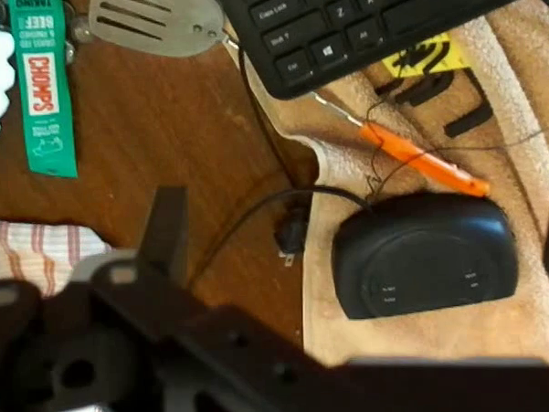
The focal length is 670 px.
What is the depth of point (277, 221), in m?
0.53
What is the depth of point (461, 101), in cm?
47.6
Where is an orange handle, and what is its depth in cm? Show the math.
Pixel: (441, 172)
Opposite edges: (361, 128), (486, 196)
Size in the image = √((486 - 361)² + (196 - 128)²) = 142 px
Physical size ≈ 10.6 cm
Depth = focal length · physical size / size in the image = 670 · 10.6 / 142 = 50.0 cm
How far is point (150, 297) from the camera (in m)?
0.11
